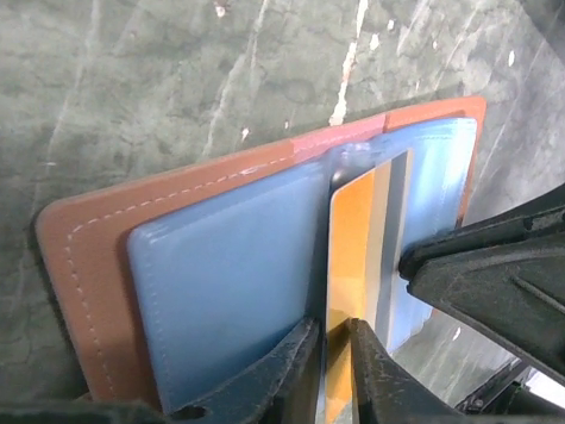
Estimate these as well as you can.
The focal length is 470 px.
Input: Depth relative to the camera, the orange card at x=353, y=242 vs the holder at x=80, y=272: closer or farther?
(a) closer
(b) farther
Output: b
Input: hey, in this photo is the holder at x=80, y=272 on the left or right side of the orange card at x=353, y=242?
(a) right
(b) left
Output: b
